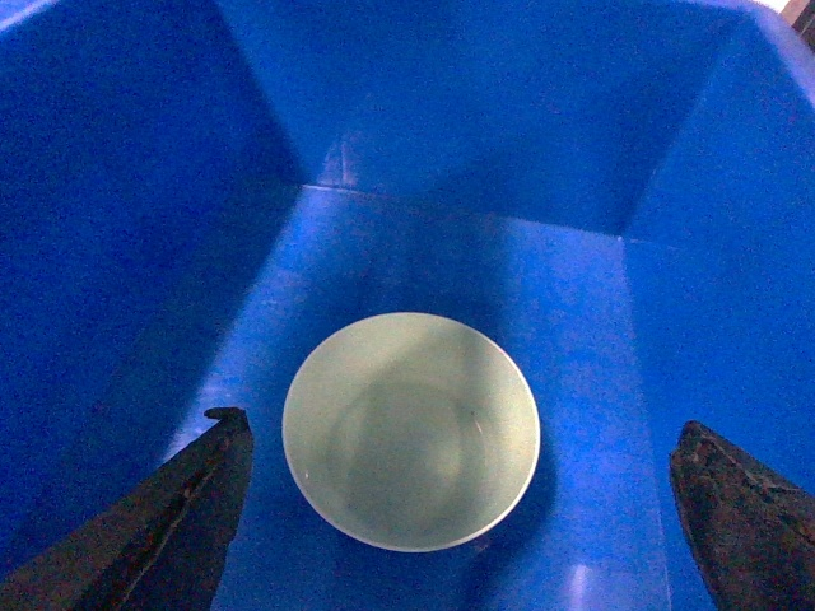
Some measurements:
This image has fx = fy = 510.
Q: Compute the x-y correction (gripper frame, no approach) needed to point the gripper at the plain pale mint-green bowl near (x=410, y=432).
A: The gripper should go 1.5cm left and 12.4cm down.
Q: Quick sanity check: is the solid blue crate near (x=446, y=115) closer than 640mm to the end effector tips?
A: Yes.
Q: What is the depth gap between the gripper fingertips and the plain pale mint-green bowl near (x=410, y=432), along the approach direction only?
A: Close to 13.3cm.
